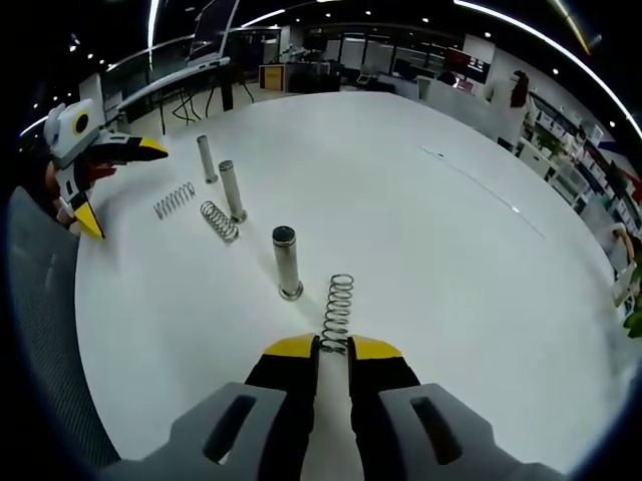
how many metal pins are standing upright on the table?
three pins
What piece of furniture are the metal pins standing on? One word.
table
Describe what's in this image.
A wrist-camera view of a white table with upright metal pins and coil springs, a yellow-tipped gripper in the foreground, another gripper at the left, and an office behind.
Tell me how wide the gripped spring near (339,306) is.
1.6 cm
